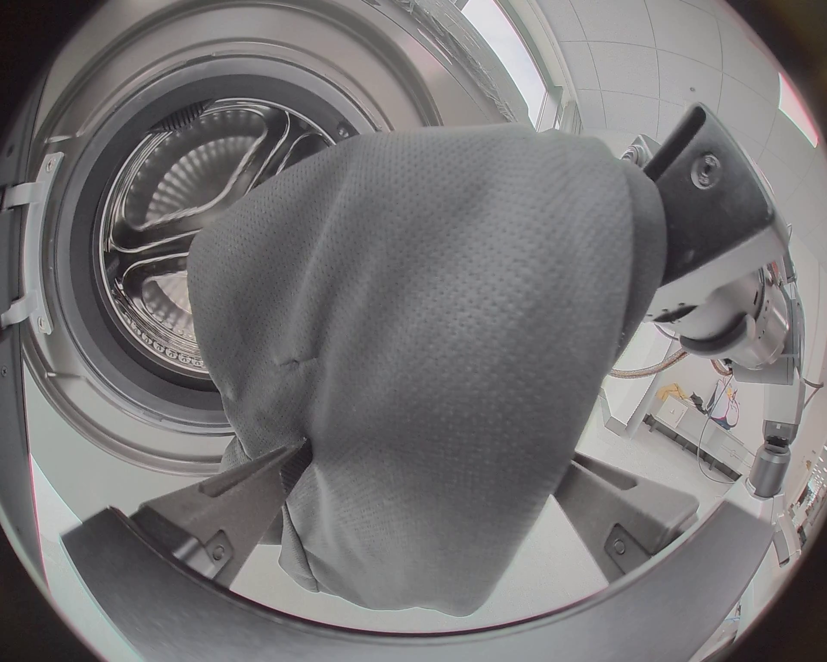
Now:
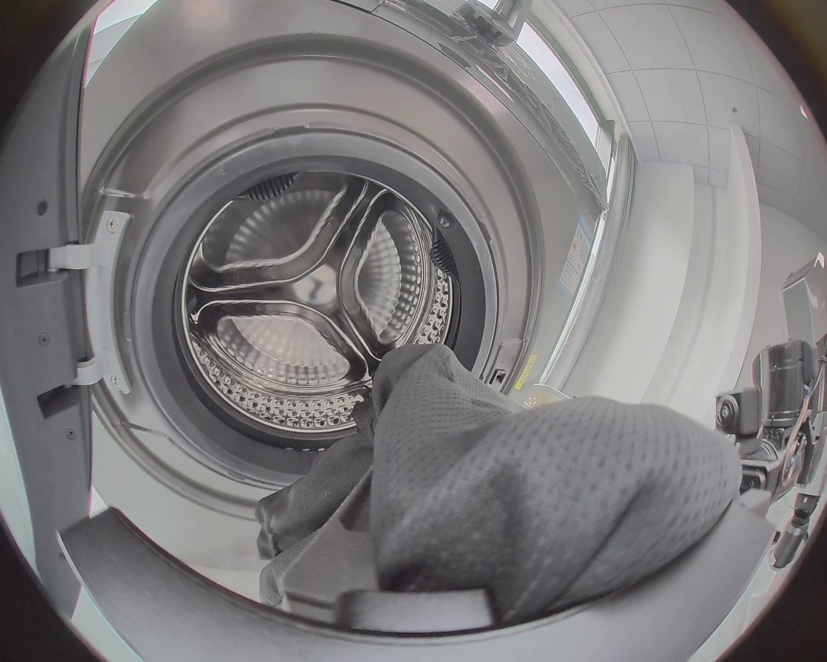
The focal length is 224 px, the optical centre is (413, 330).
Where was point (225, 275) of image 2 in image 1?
[146, 234]
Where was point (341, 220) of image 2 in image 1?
[259, 166]
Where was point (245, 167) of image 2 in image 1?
moved
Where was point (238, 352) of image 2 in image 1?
[164, 313]
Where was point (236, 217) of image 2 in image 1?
[157, 172]
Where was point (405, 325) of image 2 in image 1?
hidden
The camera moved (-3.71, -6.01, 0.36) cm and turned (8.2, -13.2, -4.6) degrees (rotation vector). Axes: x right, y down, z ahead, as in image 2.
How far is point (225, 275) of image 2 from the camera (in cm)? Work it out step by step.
Match in image 1: (146, 234)
Lens distortion: too large to triangulate
Depth by eye ≈ 32.5 cm
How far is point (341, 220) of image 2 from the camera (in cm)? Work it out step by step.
Match in image 1: (259, 166)
Lens distortion: too large to triangulate
Depth by eye ≈ 38.8 cm
